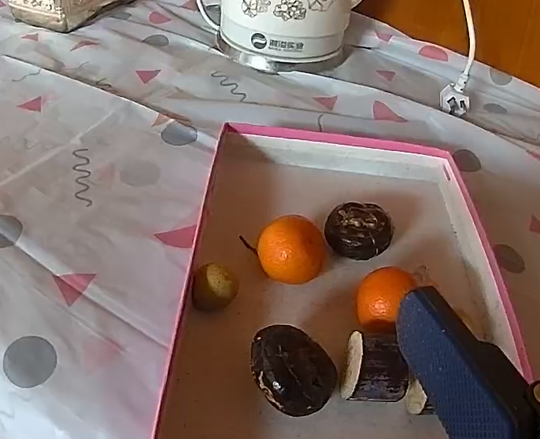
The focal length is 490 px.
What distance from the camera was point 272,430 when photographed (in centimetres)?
22.2

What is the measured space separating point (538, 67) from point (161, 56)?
1.498ft

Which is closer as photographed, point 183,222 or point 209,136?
point 183,222

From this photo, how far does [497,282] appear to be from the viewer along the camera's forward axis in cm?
27.9

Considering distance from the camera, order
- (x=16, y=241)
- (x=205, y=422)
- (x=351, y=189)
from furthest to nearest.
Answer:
(x=351, y=189) → (x=16, y=241) → (x=205, y=422)

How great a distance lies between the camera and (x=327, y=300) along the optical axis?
28.7 centimetres

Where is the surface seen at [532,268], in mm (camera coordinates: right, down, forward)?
(203, 44, 334)

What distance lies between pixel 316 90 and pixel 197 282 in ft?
0.938

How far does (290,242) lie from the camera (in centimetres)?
26.9

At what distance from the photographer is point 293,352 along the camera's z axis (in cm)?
21.9

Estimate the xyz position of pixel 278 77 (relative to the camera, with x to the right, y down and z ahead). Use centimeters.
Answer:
(1.0, -14.7, 49.0)

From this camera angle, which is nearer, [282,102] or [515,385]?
[515,385]

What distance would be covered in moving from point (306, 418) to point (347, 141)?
0.716 feet

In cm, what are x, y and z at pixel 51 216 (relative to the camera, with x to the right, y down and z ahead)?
(-14.6, 0.1, 30.3)

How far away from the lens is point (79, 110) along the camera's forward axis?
1.319 feet

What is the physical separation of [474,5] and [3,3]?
65.7 cm

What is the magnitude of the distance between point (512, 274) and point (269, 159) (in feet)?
0.684

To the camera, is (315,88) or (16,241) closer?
(16,241)

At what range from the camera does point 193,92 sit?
44.9cm

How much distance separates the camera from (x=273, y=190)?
0.352 m

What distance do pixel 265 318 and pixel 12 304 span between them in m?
0.144

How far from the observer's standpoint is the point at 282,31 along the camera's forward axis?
47.4cm

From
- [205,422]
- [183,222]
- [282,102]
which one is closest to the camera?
[205,422]
